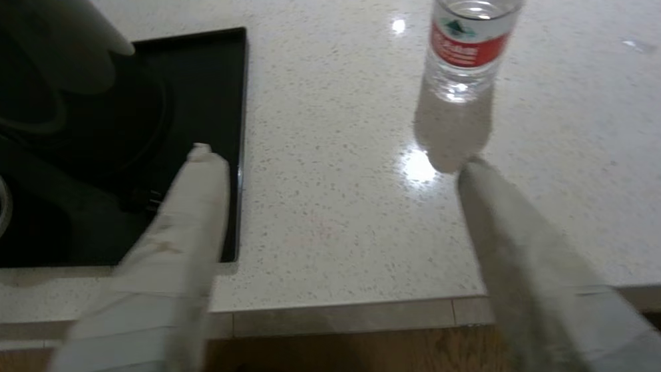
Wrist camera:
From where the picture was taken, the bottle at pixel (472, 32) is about 0.301 m away.
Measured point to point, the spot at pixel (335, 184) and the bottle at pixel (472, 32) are 0.166 m apart.
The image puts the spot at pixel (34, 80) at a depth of 0.289 m.
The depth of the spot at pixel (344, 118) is 0.409 m.
